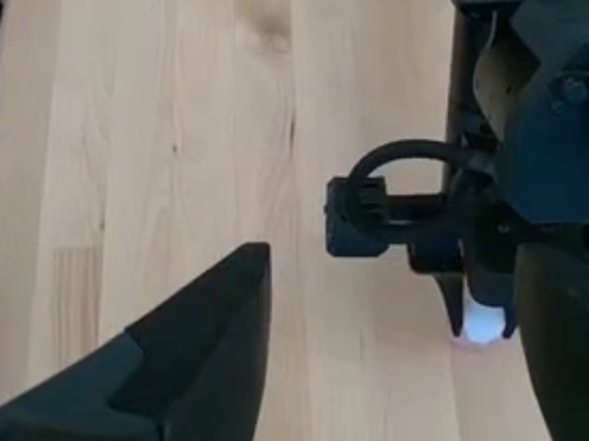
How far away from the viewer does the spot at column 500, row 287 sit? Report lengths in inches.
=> Around 12.9 inches.
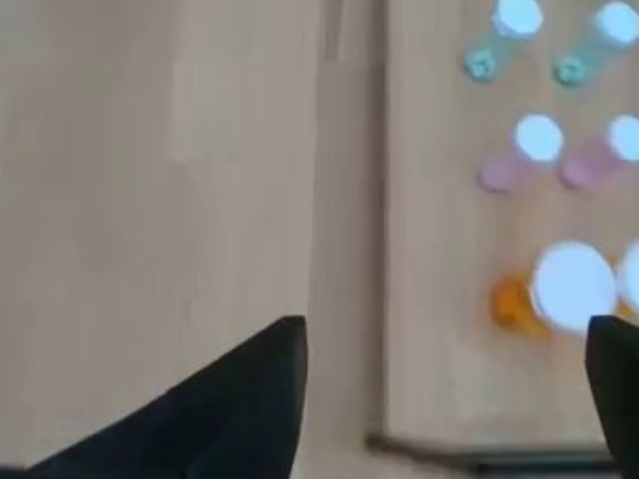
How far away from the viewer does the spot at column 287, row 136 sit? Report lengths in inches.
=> Around 15.9 inches.
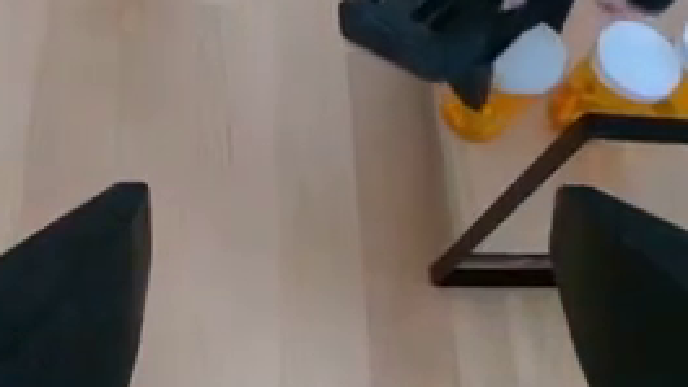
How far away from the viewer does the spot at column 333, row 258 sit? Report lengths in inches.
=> Around 18.9 inches.
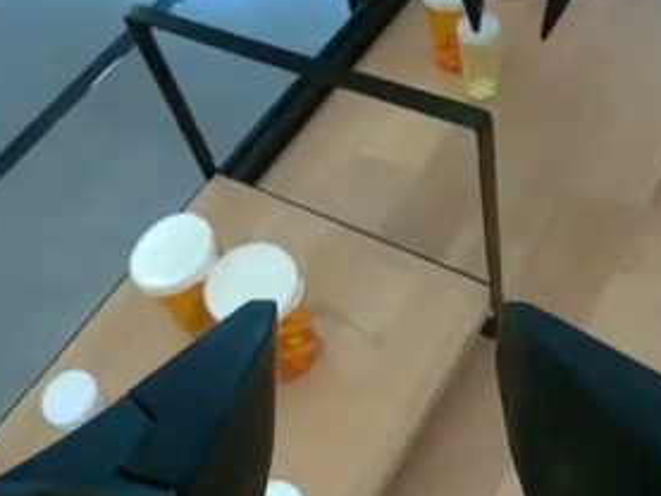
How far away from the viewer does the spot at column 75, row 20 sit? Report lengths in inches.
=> Around 87.0 inches.
